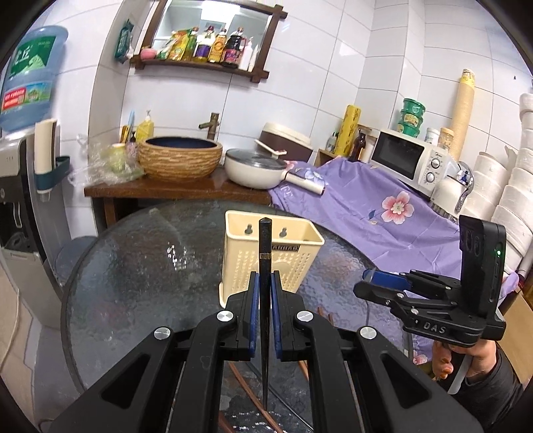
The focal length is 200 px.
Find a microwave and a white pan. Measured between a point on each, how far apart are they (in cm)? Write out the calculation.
Microwave: at (411, 160), depth ≈ 78.7 cm
White pan: at (249, 169), depth ≈ 79.3 cm
Gap in the image plane ≈ 79.5 cm
Depth gap = 79.3 − 78.7 = 0.6 cm
Distance = √(gap in the image plane² + depth gap²) = √(79.5² + 0.6²) = 79.5 cm
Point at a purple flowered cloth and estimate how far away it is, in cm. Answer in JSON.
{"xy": [367, 206], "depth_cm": 89.3}
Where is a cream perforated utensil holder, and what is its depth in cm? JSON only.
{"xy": [296, 241], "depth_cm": 27.8}
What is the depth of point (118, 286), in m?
0.295
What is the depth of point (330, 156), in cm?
126.4
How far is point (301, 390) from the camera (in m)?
0.221
